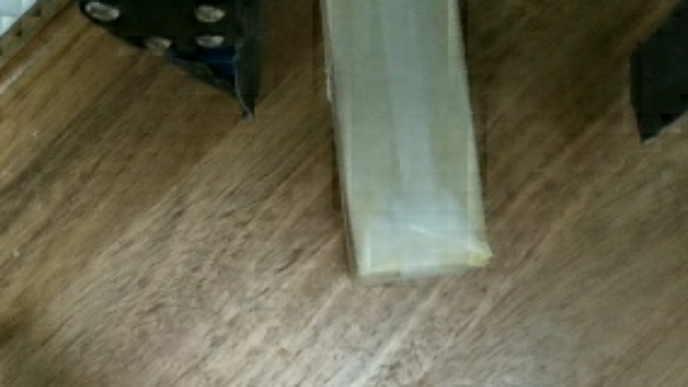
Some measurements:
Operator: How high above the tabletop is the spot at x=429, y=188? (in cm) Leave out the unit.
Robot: 3.2
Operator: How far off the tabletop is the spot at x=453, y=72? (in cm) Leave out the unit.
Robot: 3.2
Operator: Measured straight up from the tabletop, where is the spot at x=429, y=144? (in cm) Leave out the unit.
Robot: 3.2
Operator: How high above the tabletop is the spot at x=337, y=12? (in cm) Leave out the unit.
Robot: 3.2
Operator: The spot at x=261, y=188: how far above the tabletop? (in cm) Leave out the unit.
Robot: 0.0
